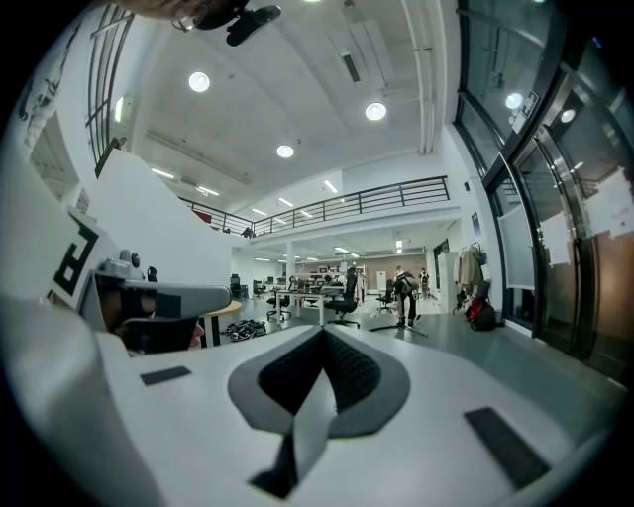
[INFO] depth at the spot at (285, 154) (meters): 4.55
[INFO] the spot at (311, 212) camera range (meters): 5.94
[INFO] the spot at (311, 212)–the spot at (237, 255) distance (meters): 4.42
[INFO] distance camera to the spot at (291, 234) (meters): 5.68
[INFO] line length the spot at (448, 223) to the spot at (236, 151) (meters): 8.39
